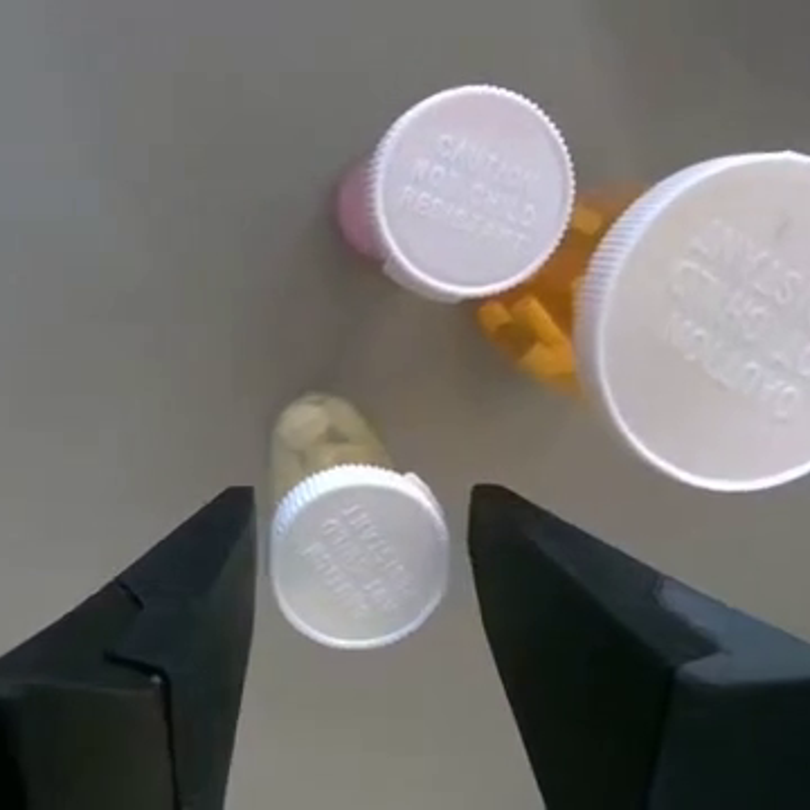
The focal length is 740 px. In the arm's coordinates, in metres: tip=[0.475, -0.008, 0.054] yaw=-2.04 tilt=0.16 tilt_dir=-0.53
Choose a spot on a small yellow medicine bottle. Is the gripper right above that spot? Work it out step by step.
Small yellow medicine bottle: pixel (356, 547)
Spot straight below the gripper: (384, 531)
Error right in the image ~ -0.004 m
Error up in the image ~ 0.001 m
Image right, in the arm's axes = (cos(yaw), sin(yaw)) = (cos(-2.04), sin(-2.04)) = (-0.452, -0.892)
Image up, in the arm's axes = (-sin(yaw), cos(yaw)) = (0.892, -0.452)
Move = error right * image right + error up * image up = -0.004 * (-0.452, -0.892) + 0.001 * (0.892, -0.452) = (0.003, 0.003) m
New position = tip + move = (0.475, -0.008) + (0.003, 0.003) = (0.478, -0.005) m
Length of the move = sqrt(0.003**2 + 0.003**2) = 0.004 m
Lined up (within 0.02 m)? 0.004 < 0.02, so yes
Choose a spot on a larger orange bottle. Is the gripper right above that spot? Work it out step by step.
Larger orange bottle: pixel (743, 316)
Spot straight below the gripper: (384, 531)
Error right in the image ~ 0.045 m
Error up in the image ~ 0.032 m
Image right, in the arm's axes = (cos(yaw), sin(yaw)) = (cos(-2.04), sin(-2.04)) = (-0.452, -0.892)
Image up, in the arm's axes = (-sin(yaw), cos(yaw)) = (0.892, -0.452)
Move = error right * image right + error up * image up = 0.045 * (-0.452, -0.892) + 0.032 * (0.892, -0.452) = (0.008, -0.055) m
New position = tip + move = (0.475, -0.008) + (0.008, -0.055) = (0.483, -0.063) m
Length of the move = sqrt(0.008**2 + (-0.055)**2) = 0.056 m
Lined up (within 0.02 m)? 0.056 >= 0.02, so no
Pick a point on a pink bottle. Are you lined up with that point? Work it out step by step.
Pink bottle: pixel (469, 163)
Spot straight below the gripper: (384, 531)
Error right in the image ~ 0.009 m
Error up in the image ~ 0.051 m
Image right, in the arm's axes = (cos(yaw), sin(yaw)) = (cos(-2.04), sin(-2.04)) = (-0.452, -0.892)
Image up, in the arm's axes = (-sin(yaw), cos(yaw)) = (0.892, -0.452)
Move = error right * image right + error up * image up = 0.009 * (-0.452, -0.892) + 0.051 * (0.892, -0.452) = (0.041, -0.031) m
New position = tip + move = (0.475, -0.008) + (0.041, -0.031) = (0.516, -0.039) m
Length of the move = sqrt(0.041**2 + (-0.031)**2) = 0.051 m
Lined up (within 0.02 m)? 0.051 >= 0.02, so no
